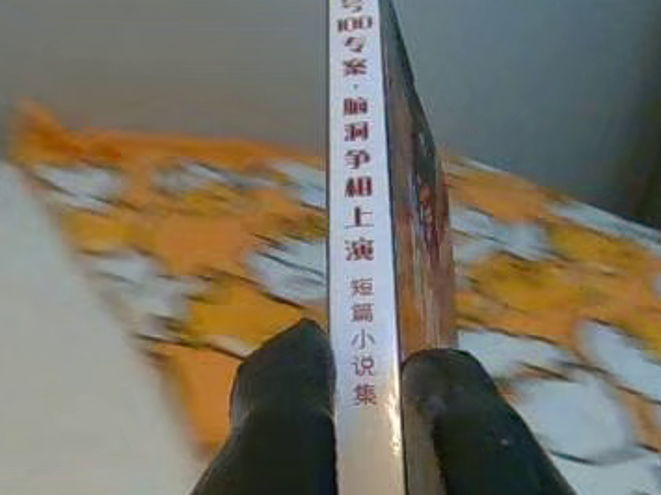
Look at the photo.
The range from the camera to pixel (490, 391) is 8cm.
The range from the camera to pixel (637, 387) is 65cm.
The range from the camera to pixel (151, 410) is 54cm.
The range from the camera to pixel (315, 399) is 8cm.
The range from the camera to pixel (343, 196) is 11cm.
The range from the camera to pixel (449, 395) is 8cm.
